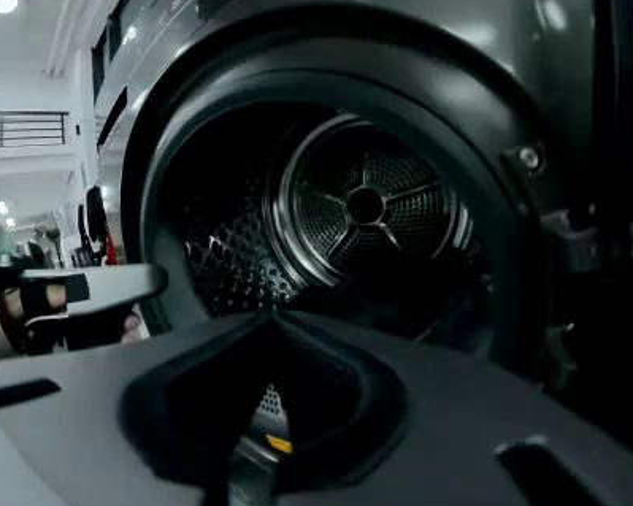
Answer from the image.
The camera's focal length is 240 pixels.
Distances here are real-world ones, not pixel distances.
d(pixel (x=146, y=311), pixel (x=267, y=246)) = 392 mm
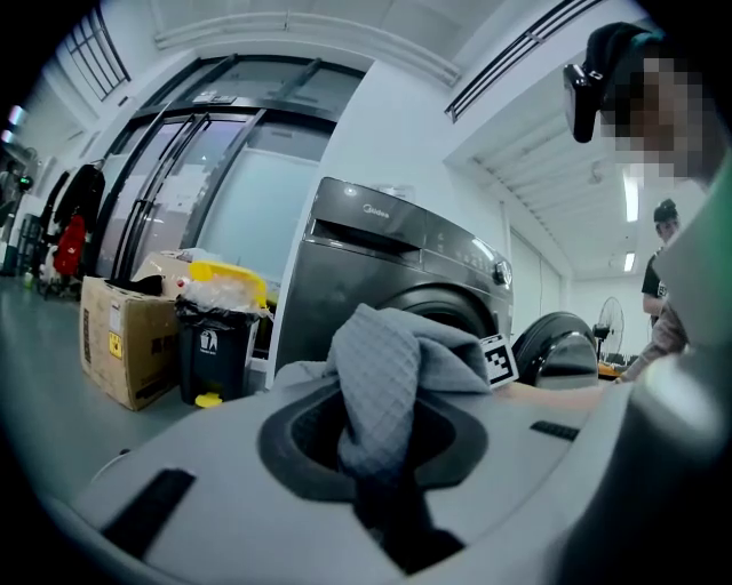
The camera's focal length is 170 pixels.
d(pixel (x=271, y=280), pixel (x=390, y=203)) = 1319 mm
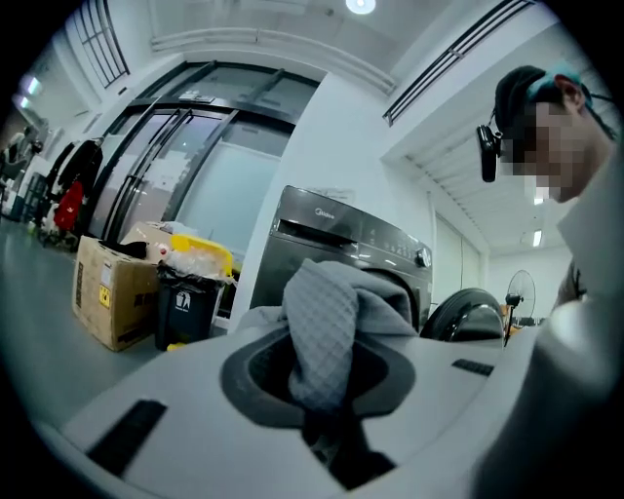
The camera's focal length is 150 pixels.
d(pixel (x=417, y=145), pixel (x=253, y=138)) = 2095 mm
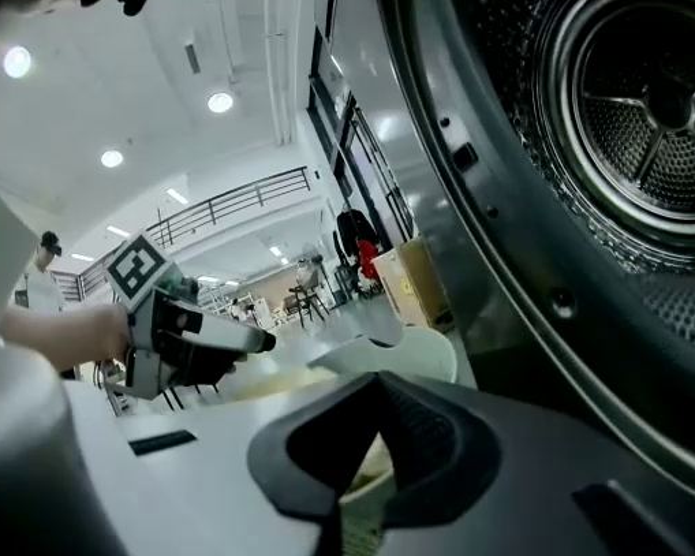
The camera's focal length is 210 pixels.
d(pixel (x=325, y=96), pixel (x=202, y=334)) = 4626 mm
